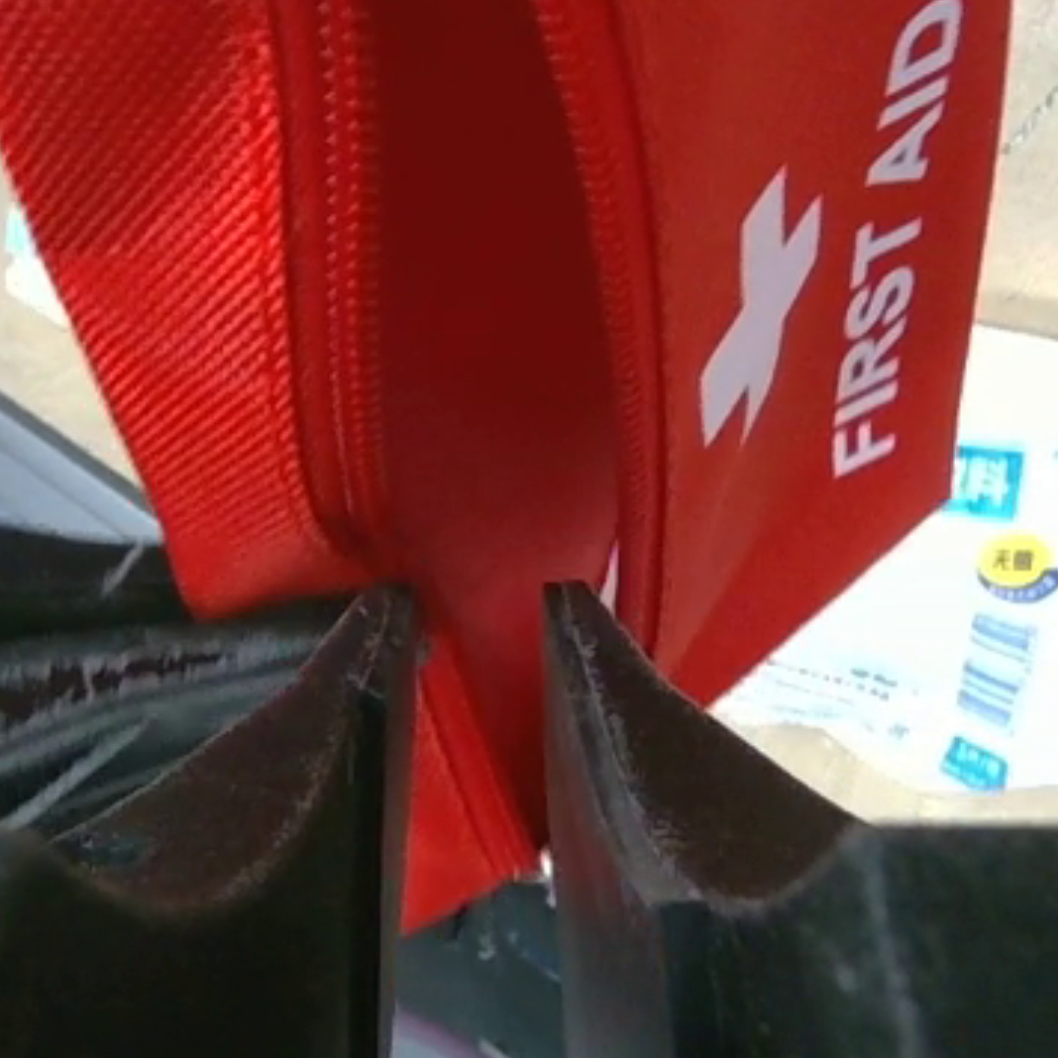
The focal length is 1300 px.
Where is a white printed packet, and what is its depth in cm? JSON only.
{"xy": [934, 667], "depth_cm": 30.3}
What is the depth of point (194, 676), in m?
0.143
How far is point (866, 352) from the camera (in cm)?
16.5
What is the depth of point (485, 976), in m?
0.456
